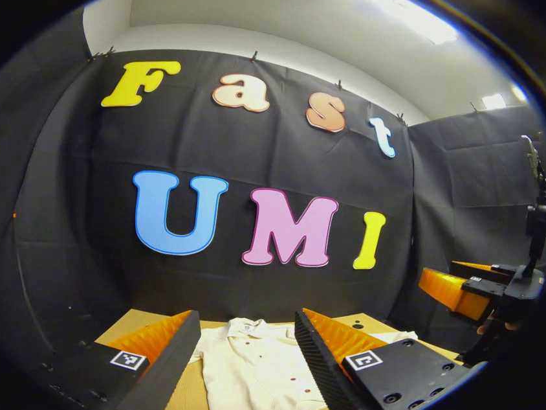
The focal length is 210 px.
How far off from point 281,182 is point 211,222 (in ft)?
1.016

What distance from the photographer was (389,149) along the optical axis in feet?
3.211

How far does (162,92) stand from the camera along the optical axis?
0.639 meters

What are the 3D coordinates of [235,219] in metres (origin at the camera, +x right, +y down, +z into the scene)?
(-0.132, 0.060, 0.727)

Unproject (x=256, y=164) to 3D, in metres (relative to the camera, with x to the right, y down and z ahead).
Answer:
(-0.059, -0.174, 0.760)

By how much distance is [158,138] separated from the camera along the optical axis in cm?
63.7

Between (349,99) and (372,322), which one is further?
(349,99)

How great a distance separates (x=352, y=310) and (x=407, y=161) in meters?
0.985

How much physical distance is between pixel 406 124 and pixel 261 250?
1.336m

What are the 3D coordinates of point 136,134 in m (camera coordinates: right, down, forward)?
(-0.495, -0.312, 0.605)

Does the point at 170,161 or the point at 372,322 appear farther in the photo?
the point at 372,322

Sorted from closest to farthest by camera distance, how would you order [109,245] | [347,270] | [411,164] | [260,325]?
[109,245], [260,325], [347,270], [411,164]

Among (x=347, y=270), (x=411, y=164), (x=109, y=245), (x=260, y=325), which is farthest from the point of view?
(x=411, y=164)

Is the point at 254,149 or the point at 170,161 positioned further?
the point at 254,149

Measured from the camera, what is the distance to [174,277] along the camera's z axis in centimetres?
66.5

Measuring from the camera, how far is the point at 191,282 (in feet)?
2.239

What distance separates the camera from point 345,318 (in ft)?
2.761

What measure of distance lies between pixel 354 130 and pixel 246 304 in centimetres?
102.6

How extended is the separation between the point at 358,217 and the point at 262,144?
542 millimetres

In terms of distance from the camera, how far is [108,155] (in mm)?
567

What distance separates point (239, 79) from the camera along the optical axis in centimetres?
76.2

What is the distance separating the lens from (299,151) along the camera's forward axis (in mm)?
818

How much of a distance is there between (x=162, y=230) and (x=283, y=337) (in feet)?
2.116
